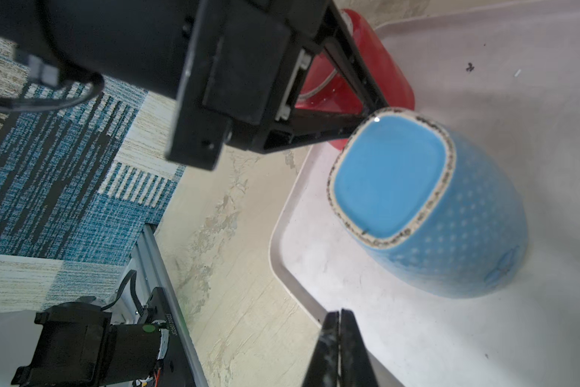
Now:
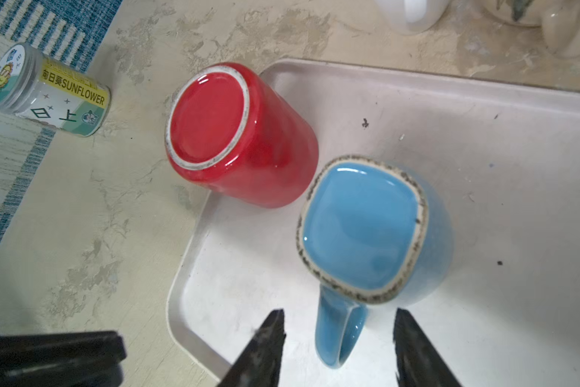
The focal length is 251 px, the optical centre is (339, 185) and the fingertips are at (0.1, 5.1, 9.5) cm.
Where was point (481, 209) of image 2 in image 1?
out of view
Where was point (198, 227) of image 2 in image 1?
[299, 180]
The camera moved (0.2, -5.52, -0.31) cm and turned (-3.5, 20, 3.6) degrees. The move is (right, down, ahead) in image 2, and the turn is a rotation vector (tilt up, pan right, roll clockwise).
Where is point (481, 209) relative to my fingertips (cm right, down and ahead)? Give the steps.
Same point in image 1: out of view, so can't triangulate
Depth by eye ≈ 17.9 cm
Right of the camera = (x - centre x) · depth / focal length = (481 - 339) · 17.9 / 251 = 10.1 cm
Down from the camera = (y - centre y) · depth / focal length = (209 - 185) · 17.9 / 251 = 1.7 cm
From the fingertips = (right, down, depth) - fingertips = (10.1, 1.7, 17.9) - (0.1, 5.1, 9.5) = (10.0, -3.4, 8.4) cm
Between the fingers? no
